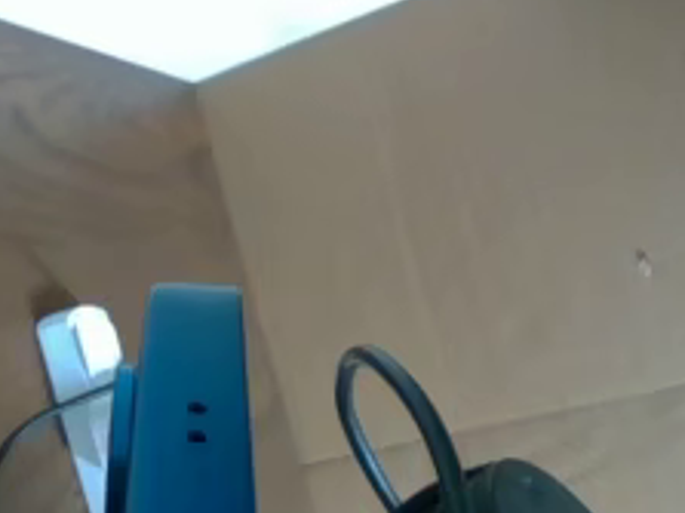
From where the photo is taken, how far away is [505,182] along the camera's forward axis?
0.970m

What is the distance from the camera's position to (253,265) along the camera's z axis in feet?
3.391

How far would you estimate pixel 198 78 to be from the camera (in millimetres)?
1039

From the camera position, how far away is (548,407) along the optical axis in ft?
3.168

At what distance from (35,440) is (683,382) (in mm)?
603

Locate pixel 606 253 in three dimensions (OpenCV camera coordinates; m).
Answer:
(0.230, -0.001, 0.949)

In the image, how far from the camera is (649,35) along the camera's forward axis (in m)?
0.932

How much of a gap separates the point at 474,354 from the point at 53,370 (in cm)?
48.4

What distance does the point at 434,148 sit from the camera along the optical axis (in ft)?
3.234

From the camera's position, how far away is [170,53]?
91.5 centimetres

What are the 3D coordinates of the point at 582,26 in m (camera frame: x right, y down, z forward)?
(0.206, -0.204, 0.948)

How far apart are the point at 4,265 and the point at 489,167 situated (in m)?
0.517

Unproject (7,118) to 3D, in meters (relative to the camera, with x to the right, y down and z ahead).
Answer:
(-0.225, -0.093, 0.649)

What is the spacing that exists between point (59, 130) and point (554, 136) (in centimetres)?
46.2

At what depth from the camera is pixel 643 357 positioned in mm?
944

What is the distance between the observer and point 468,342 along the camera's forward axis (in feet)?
3.222
